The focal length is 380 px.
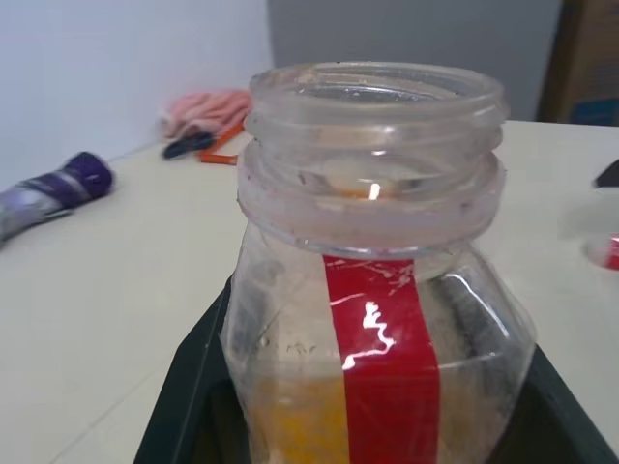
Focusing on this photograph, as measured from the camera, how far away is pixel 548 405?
0.061 metres

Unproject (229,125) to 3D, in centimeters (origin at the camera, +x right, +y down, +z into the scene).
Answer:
(-13.3, -18.1, 62.5)

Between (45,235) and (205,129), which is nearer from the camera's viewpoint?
(45,235)

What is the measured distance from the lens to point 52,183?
0.412 meters

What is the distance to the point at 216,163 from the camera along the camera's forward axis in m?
0.528

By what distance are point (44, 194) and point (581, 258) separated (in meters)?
0.506

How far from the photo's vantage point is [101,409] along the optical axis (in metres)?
0.213

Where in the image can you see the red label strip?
[381, 367]

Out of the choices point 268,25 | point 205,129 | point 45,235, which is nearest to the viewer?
point 45,235

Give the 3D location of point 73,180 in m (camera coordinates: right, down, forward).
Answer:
(-0.267, -0.062, 0.426)

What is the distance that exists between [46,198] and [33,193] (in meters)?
0.013

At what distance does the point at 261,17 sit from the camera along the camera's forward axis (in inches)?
31.60

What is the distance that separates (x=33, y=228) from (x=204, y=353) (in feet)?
1.461

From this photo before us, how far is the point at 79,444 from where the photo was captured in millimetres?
196

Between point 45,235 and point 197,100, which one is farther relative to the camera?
point 197,100

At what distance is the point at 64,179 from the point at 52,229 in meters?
0.059

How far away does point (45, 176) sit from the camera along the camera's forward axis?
0.415 m

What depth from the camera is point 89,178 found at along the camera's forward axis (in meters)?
0.436
